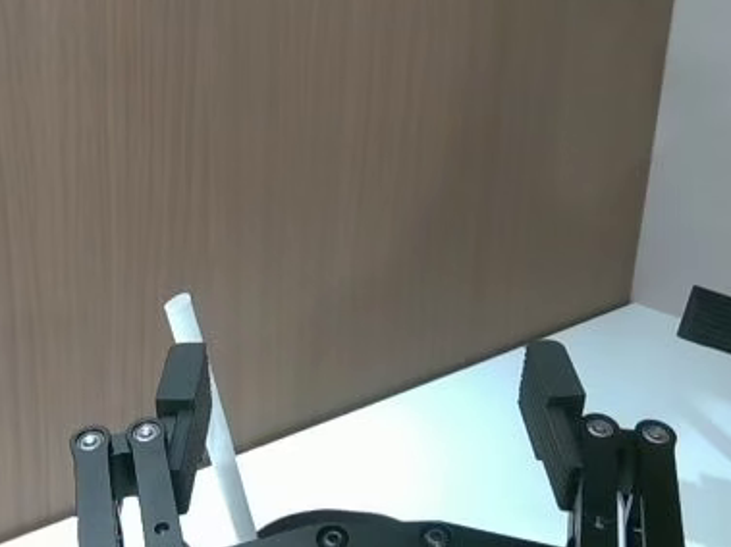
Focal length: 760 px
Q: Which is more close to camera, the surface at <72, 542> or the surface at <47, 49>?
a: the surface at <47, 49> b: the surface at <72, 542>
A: a: the surface at <47, 49>
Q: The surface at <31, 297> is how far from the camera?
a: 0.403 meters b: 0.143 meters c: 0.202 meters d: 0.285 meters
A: a: 0.403 meters
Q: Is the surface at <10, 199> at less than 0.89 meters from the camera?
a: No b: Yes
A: b: Yes
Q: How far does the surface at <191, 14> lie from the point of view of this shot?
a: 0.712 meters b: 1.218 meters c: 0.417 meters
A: c: 0.417 meters
